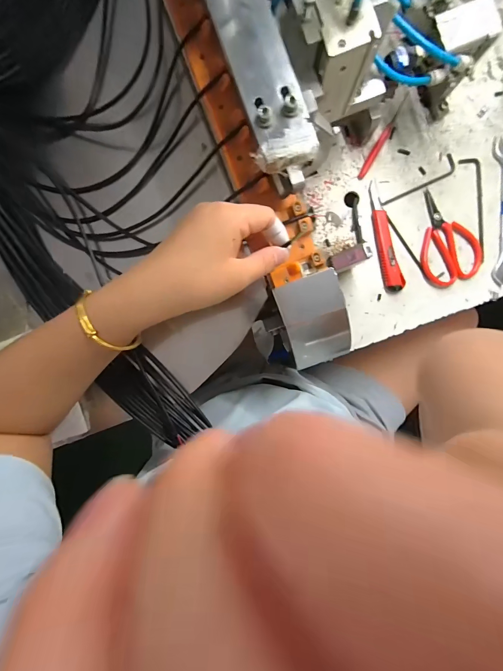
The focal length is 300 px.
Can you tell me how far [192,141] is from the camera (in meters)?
0.310

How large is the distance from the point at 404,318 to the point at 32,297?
45.9 cm

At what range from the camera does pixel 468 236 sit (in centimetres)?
41.5

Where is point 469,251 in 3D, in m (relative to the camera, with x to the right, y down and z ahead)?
(0.300, -0.115, 0.415)

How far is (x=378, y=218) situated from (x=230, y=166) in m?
0.225

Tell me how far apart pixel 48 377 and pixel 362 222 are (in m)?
0.411

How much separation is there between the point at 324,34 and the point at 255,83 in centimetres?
7.6

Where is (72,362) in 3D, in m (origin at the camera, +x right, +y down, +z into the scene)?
(-0.150, 0.023, 0.252)

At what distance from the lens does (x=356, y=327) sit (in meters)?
0.430

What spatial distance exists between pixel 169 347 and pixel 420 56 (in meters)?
0.430

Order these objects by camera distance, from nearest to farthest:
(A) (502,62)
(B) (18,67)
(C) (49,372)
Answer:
(C) (49,372) → (B) (18,67) → (A) (502,62)

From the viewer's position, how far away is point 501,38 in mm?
400

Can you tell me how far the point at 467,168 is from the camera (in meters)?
0.412

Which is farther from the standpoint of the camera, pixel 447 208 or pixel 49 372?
pixel 447 208

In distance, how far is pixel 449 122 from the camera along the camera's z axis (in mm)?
408

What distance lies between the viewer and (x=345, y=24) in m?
0.230

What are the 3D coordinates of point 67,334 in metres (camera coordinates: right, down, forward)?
(-0.149, -0.001, 0.244)

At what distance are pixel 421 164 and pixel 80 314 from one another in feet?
1.515

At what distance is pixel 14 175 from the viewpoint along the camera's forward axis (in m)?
0.299

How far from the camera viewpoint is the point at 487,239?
415 mm

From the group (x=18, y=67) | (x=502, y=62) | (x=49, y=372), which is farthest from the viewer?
(x=502, y=62)

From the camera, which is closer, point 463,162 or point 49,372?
point 49,372
